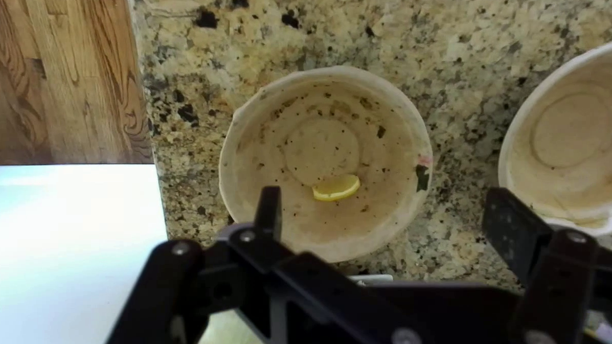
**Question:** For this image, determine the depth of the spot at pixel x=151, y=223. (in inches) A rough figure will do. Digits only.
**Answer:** 49

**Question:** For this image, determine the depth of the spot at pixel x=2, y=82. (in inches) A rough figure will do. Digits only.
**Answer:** 57

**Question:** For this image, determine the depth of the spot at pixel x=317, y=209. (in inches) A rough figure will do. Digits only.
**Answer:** 17

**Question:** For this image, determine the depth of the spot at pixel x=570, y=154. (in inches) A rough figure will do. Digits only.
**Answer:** 16

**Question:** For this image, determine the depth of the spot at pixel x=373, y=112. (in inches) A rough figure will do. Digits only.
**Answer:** 15

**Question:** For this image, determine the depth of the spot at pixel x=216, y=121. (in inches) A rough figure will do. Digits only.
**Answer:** 16

